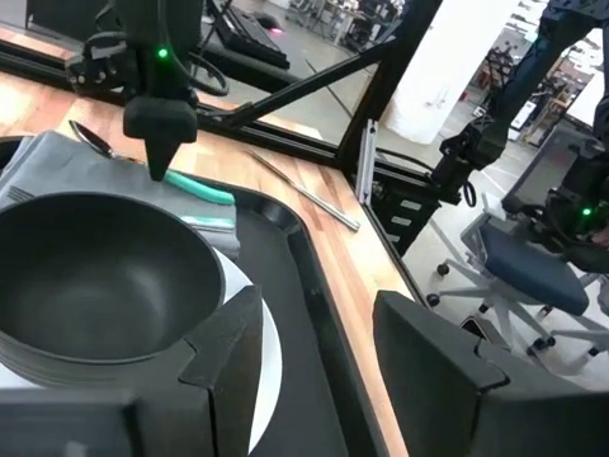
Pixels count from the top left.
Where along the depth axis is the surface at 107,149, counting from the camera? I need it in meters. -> 0.49 m.
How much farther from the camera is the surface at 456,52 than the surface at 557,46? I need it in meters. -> 3.53 m.
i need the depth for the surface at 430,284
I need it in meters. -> 2.35 m.
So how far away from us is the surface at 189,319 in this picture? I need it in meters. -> 0.29 m.
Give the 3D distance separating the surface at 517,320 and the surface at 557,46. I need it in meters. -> 1.98 m.
